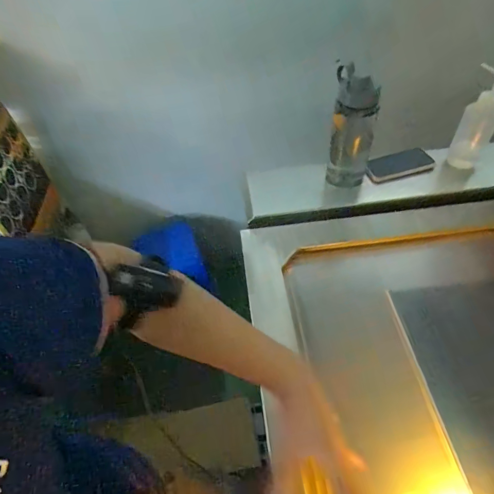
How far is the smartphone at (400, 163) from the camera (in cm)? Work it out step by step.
Edge pixels: (366, 175), (432, 158)
Physical size across the view ≈ 16.8 cm
Size in pixels = √((432 − 366)² + (175 − 158)²) = 68 px
Focal length ≈ 360 px
Depth = focal length × physical size ÷ size in pixels = 360 × 16.8 ÷ 68 = 88.9 cm
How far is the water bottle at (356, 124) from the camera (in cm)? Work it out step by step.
Edge pixels: (352, 61), (339, 187)
Physical size across the view ≈ 28.4 cm
Size in pixels = √((352 − 339)² + (187 − 61)²) = 127 px
Depth = focal length × physical size ÷ size in pixels = 360 × 28.4 ÷ 127 = 80.5 cm
